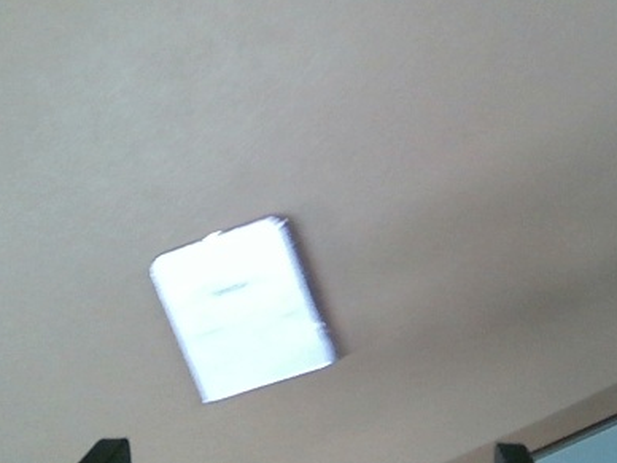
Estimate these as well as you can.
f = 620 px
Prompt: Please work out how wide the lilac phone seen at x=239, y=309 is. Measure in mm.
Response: around 79 millimetres

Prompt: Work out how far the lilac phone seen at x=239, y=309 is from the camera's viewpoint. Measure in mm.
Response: around 334 millimetres

